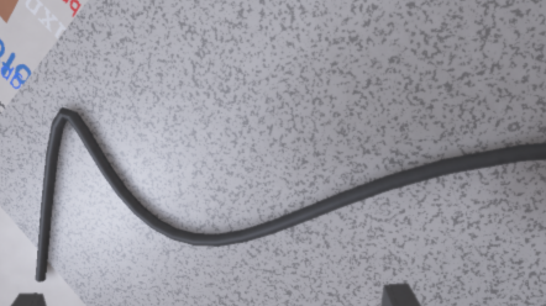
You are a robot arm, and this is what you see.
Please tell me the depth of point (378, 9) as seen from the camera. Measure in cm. approximately 14.3 centimeters
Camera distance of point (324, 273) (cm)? approximately 17.8 centimeters
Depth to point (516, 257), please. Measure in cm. approximately 15.6 centimeters
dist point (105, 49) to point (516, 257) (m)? approximately 0.161 meters
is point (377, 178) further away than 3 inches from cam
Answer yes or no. yes
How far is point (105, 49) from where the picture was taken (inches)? approximately 6.8 inches
